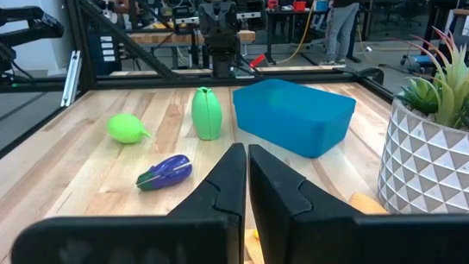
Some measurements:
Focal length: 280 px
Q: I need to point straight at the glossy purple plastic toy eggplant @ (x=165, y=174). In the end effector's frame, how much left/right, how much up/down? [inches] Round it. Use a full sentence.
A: To center the glossy purple plastic toy eggplant @ (x=165, y=174) on the tool axis, the gripper moves 4 in to the left and 6 in down.
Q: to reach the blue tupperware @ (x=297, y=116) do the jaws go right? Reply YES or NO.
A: YES
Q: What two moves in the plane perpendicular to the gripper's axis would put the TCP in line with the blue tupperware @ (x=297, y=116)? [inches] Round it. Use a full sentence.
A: The sideways and vertical offset from the gripper's axis to the blue tupperware @ (x=297, y=116) is 4 in to the right and 4 in down.
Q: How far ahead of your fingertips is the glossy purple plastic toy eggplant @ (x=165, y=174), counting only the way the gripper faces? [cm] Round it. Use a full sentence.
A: The along-axis distance from the fingertips to the glossy purple plastic toy eggplant @ (x=165, y=174) works out to 21 cm.
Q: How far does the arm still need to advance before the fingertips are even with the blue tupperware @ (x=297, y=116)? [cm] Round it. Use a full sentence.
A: Depth-wise, along the approach, the blue tupperware @ (x=297, y=116) lies in front of the fingers by 29 cm.
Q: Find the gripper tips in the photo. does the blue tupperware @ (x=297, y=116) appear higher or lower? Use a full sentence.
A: The blue tupperware @ (x=297, y=116) is higher in the photo.
